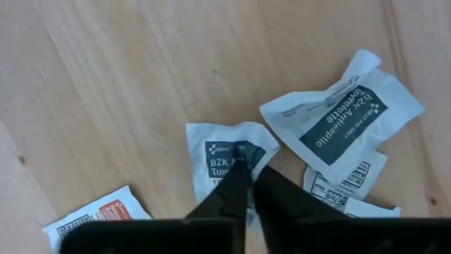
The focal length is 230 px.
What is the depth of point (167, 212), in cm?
12.1
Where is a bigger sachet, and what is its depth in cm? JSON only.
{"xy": [342, 116], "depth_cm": 10.2}
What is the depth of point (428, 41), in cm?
9.4
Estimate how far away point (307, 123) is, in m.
0.104
